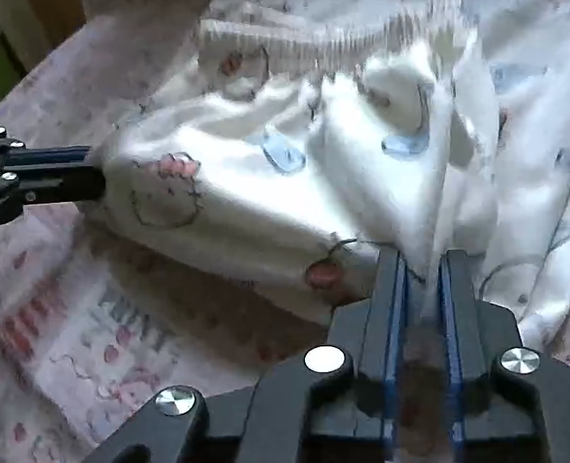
> What depth does the camera see pixel [465, 330] at, in inches?
About 3.5 inches from the camera.
> Between pixel [144, 100] and pixel [231, 120], which is at greater depth?
Pixel [144, 100] lies farther out.
> Is pixel [545, 305] located more distant from the camera compared to pixel [75, 200]?
No
> For this image, is pixel [565, 161] less than 3 inches away from the camera?
No
> Pixel [187, 186] — depth, in inches?
Estimated at 6.7 inches.
> How far is pixel [465, 330] located from pixel [545, 305], in inches?
Approximately 2.1 inches.
